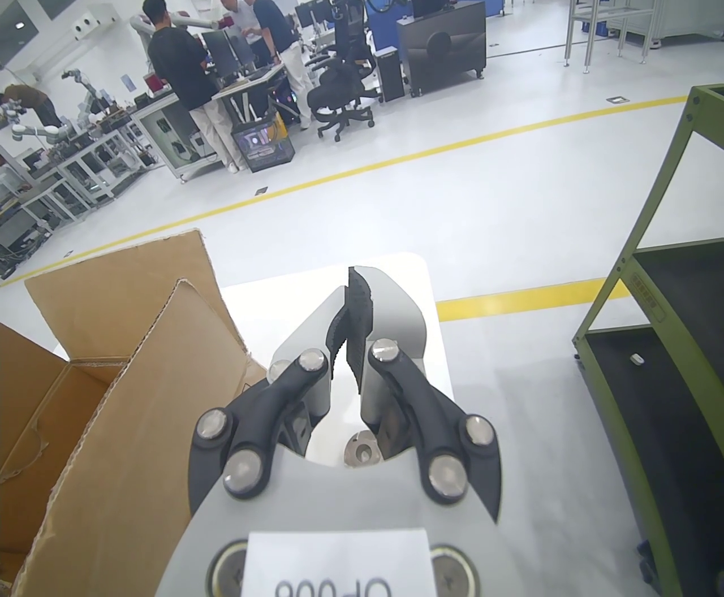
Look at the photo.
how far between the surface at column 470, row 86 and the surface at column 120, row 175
I'd say 5.06 metres.
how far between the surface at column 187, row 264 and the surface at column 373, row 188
I'd say 1.87 metres.
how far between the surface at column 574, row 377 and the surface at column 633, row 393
I'd say 0.18 metres.
